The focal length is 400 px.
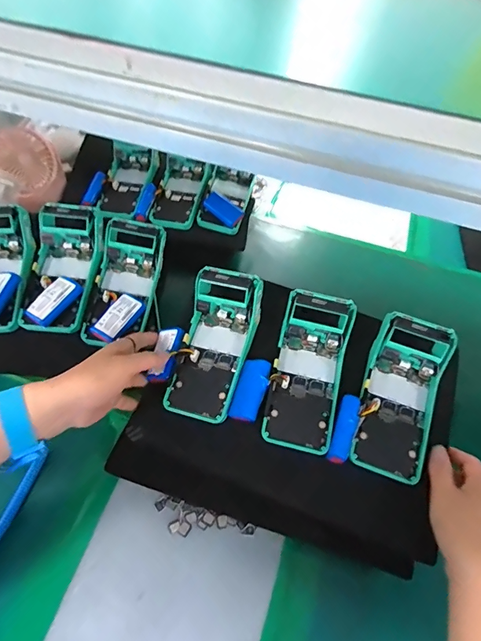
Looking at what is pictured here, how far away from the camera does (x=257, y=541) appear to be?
43.7cm

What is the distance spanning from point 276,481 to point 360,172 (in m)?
0.380

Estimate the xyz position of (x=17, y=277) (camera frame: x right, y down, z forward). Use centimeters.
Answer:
(-28.9, -5.5, 51.5)

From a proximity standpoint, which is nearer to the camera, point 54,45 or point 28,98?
point 54,45

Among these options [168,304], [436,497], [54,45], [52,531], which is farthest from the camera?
[168,304]

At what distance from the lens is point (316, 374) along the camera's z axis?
0.464 meters

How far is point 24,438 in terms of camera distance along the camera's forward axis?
0.357 meters

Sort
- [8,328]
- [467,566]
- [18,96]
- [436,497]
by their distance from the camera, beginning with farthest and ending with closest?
1. [8,328]
2. [436,497]
3. [467,566]
4. [18,96]

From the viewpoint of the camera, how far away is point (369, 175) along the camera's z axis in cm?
23.6

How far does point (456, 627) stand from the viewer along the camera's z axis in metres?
0.323

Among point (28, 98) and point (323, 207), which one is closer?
point (28, 98)

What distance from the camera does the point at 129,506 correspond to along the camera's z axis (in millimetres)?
445

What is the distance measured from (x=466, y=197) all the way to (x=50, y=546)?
0.503 m

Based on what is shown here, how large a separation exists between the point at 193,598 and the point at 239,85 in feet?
1.476

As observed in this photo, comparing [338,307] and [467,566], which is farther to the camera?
[338,307]

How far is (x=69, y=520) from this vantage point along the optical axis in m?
0.450

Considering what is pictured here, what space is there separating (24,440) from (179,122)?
0.979ft

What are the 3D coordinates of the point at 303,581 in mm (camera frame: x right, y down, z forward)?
(65, 269, 418)

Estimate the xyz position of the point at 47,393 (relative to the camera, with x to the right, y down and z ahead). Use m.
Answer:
(-0.177, 0.066, 0.367)

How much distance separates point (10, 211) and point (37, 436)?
318 mm

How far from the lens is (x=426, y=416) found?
1.440 ft

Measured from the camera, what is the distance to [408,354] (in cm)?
44.2

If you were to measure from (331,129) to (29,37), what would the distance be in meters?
0.197
